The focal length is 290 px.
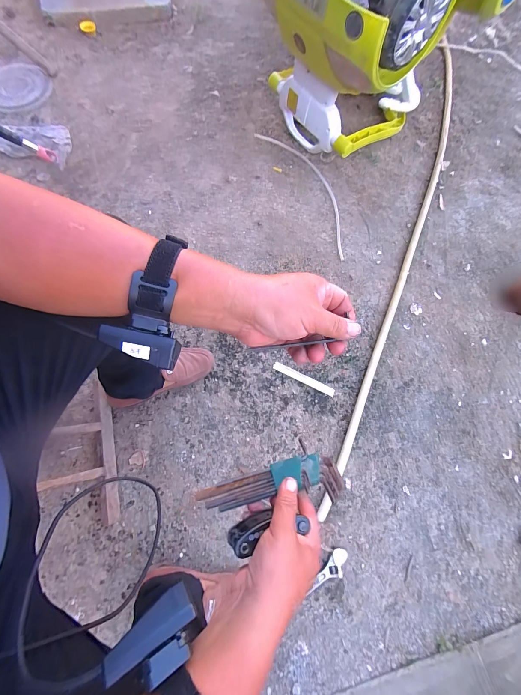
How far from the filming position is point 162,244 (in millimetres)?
260

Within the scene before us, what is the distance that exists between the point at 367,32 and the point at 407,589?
1.133 metres

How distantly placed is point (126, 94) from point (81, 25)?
53.3cm

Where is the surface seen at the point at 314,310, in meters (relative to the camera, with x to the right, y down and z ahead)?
(0.049, -0.035, 0.266)

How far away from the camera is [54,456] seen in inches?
26.95

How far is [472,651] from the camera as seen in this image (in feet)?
1.974

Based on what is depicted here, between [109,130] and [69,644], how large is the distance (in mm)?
1388

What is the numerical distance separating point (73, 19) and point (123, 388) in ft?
5.874

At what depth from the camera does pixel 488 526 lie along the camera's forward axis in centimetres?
67.3

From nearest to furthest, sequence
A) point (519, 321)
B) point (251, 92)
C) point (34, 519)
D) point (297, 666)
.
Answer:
point (34, 519) → point (297, 666) → point (519, 321) → point (251, 92)

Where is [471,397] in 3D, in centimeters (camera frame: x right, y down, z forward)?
(55.1, 12.9, 75.5)

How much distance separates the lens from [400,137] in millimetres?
940

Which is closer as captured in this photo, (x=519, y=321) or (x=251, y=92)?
(x=519, y=321)

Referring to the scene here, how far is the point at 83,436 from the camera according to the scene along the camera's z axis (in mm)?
711

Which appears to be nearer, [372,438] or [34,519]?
[34,519]

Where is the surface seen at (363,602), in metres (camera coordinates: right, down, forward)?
(0.219, 0.541, 0.628)

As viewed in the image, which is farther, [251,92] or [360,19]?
[251,92]

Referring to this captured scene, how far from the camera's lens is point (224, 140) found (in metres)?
1.017

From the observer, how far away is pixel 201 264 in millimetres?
261

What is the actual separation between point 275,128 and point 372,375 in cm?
90.8

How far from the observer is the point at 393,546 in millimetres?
661

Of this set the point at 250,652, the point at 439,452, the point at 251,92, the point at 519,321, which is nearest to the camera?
the point at 250,652

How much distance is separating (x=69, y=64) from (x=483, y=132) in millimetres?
1638
